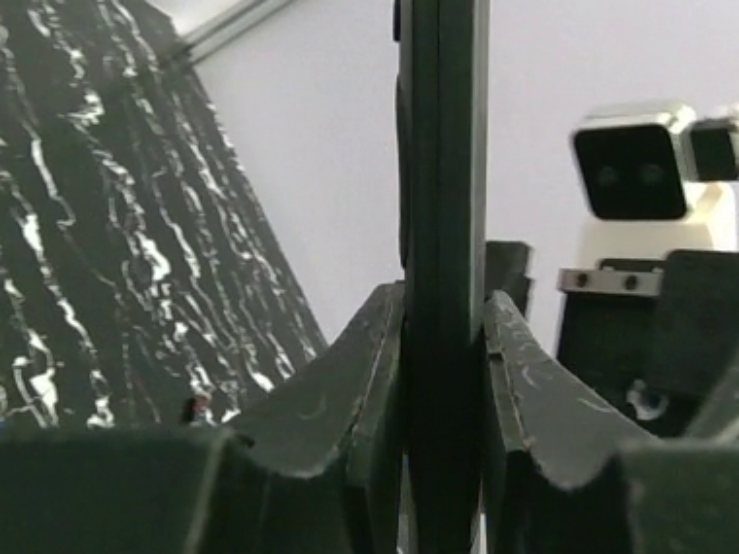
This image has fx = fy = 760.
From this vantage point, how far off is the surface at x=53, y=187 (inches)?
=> 21.1
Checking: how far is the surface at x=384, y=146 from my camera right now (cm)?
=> 90.2
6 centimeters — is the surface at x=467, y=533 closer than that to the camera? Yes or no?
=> No.
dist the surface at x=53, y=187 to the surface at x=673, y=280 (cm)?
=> 43.0
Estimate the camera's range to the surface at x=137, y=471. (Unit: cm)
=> 3.6
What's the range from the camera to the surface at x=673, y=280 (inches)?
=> 10.0
